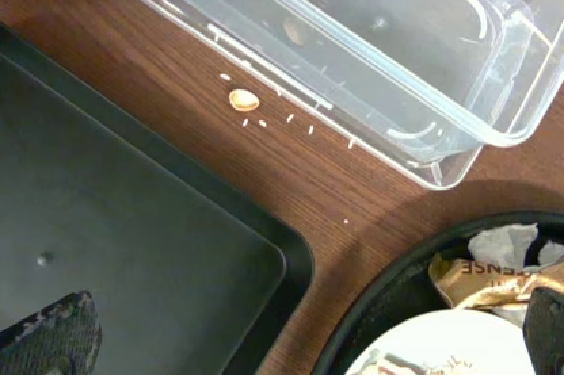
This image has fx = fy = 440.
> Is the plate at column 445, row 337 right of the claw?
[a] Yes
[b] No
a
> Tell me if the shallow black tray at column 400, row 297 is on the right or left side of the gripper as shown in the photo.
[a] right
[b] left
a
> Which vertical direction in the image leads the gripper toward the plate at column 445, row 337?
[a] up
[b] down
b
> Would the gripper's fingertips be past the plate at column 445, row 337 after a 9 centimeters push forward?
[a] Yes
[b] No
b
